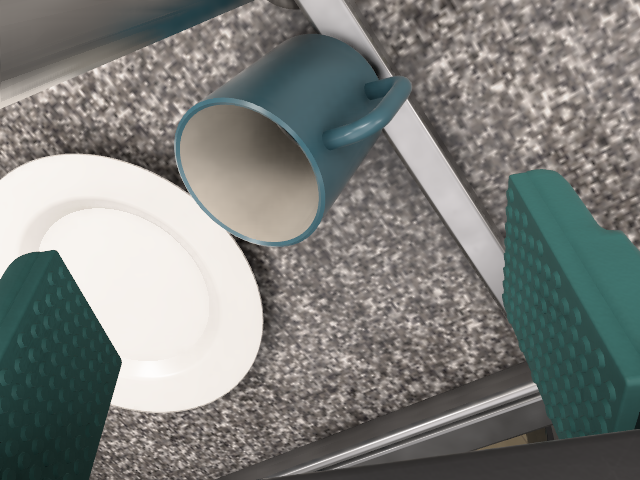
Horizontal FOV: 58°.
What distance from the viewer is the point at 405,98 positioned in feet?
1.063

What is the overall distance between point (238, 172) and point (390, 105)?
0.130 metres

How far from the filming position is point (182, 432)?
2.064 ft

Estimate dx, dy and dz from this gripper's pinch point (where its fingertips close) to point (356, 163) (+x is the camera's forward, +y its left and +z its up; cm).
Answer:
(22.9, -2.9, 5.6)

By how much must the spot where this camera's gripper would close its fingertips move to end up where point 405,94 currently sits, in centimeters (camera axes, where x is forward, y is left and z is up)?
(19.3, -5.4, 9.0)

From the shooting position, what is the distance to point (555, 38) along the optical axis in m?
0.378

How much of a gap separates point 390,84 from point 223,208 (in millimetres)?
131

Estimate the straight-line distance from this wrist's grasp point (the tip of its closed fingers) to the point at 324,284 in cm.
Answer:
37.4

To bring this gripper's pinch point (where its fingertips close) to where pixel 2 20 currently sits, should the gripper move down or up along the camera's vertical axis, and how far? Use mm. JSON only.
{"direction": "up", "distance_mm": 46}

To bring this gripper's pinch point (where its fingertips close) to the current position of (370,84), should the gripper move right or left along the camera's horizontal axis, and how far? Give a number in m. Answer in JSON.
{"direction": "right", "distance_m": 0.037}

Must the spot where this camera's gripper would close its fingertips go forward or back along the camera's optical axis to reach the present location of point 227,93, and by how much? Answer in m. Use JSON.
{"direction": "forward", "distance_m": 0.180}

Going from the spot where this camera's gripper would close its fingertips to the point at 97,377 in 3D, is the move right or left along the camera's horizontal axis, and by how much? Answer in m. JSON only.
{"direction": "left", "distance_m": 0.045}

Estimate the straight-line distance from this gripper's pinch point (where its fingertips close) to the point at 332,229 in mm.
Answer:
346

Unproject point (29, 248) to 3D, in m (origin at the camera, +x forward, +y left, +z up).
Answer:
(0.529, 0.267, -0.008)

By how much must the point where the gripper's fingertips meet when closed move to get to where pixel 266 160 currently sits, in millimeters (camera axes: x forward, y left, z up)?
(284, 33, 66)

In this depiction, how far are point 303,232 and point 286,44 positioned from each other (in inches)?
4.94

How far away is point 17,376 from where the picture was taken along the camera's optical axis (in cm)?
10.2

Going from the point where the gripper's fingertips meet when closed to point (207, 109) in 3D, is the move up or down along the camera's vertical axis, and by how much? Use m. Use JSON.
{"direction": "up", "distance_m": 0.087}

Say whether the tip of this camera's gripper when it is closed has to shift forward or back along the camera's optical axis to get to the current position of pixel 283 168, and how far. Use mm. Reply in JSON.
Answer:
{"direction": "forward", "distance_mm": 288}

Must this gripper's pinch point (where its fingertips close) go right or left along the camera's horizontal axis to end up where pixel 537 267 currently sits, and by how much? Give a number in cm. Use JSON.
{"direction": "right", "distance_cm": 4.5}
